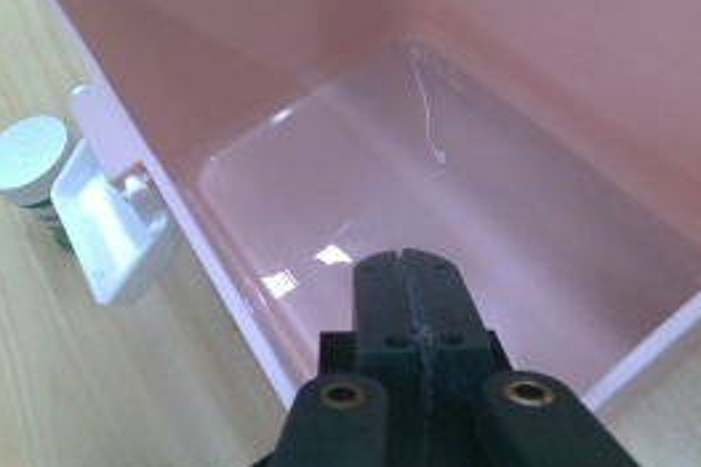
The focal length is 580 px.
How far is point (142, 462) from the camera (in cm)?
22.5
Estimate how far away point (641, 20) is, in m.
0.20
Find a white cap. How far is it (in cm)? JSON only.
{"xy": [25, 153], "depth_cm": 24.5}
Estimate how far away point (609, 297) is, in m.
0.22
